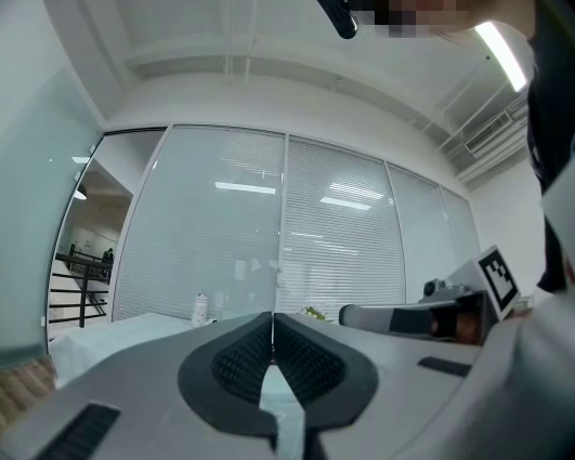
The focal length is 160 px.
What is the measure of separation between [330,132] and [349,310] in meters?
1.84

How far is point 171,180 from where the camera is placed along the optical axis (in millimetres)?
1044

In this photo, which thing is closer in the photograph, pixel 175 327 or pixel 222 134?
pixel 175 327

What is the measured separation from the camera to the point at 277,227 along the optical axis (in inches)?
44.10

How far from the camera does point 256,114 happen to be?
1.42 meters

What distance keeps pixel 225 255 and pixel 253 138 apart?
105.0cm

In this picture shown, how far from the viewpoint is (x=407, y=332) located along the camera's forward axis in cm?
9.8

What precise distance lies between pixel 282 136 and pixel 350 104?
1338 millimetres

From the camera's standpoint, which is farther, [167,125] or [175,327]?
[167,125]

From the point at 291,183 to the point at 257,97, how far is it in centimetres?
118.9

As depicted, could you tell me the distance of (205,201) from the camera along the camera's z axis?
1059mm

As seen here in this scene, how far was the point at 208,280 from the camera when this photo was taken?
91.9cm

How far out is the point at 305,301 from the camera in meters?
1.01

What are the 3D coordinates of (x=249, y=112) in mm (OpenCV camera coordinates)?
(-359, -1192, 1411)

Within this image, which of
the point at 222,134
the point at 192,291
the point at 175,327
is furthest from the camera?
the point at 222,134

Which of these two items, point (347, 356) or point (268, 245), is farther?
point (268, 245)

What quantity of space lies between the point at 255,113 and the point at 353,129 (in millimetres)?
1113

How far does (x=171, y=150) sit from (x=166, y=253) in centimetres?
88.4

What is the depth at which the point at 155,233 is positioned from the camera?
91.3 cm

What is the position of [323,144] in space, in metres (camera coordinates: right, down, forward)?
(0.354, -0.827, 1.478)

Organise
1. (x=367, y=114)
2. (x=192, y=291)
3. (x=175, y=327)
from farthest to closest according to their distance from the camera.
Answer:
(x=367, y=114), (x=192, y=291), (x=175, y=327)

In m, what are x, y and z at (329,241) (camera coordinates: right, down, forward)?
(0.308, 0.086, 1.175)

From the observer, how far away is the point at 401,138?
190.9 centimetres
